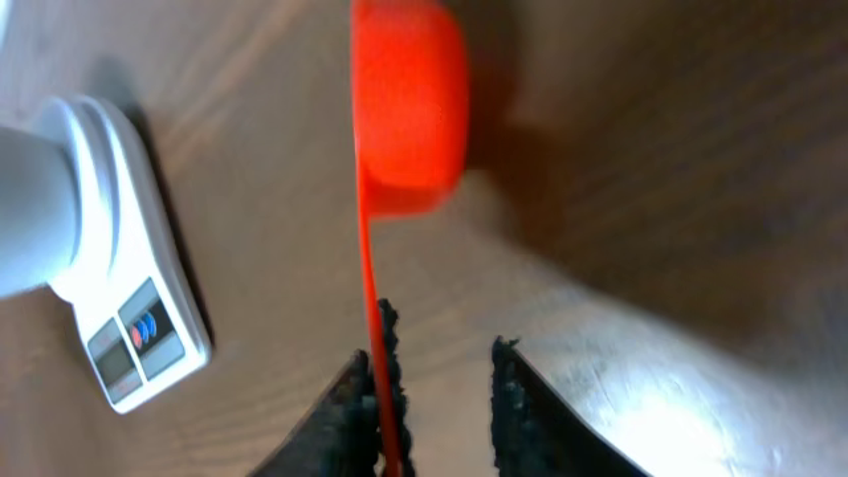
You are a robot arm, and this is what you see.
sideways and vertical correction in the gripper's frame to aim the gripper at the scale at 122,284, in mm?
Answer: Move the gripper 196 mm left and 74 mm down.
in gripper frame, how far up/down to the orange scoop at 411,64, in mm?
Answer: Move 66 mm up.
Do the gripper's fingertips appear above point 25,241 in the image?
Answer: No.
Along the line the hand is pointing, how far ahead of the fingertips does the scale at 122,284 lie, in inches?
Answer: Around 6.6 in forward.
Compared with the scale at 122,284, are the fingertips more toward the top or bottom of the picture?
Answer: The fingertips are nearer the bottom of the picture than the scale at 122,284.
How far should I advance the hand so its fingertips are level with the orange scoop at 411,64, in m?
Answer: Around 0.042 m to go.
